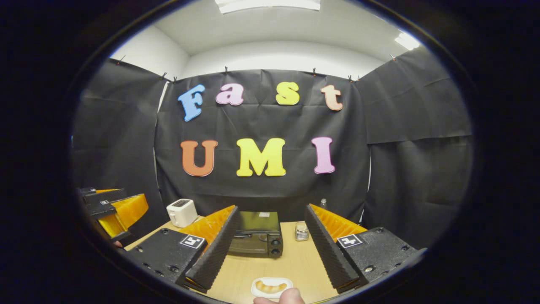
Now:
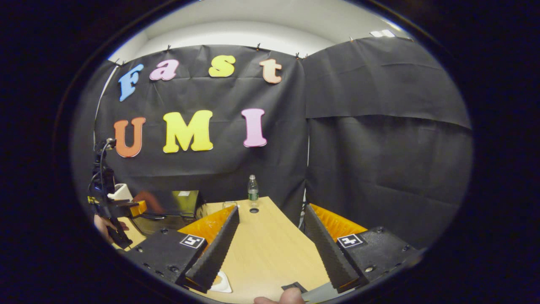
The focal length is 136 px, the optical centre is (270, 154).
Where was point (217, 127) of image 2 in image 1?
[290, 154]
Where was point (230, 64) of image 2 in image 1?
[295, 91]
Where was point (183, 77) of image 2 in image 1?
[252, 103]
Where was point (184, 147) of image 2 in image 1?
[258, 172]
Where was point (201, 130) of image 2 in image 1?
[275, 157]
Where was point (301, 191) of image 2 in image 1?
[359, 212]
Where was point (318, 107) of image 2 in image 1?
[377, 132]
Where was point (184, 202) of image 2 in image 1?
[266, 222]
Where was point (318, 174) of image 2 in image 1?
[377, 197]
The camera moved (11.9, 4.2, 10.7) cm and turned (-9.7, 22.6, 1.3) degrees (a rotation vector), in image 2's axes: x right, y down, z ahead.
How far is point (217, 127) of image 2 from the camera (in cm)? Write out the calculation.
In image 1: (290, 154)
Lens distortion: too large to triangulate
Estimated depth ≈ 86.5 cm
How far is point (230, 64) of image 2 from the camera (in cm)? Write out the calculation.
In image 1: (295, 91)
Lens distortion: too large to triangulate
Estimated depth ≈ 84.5 cm
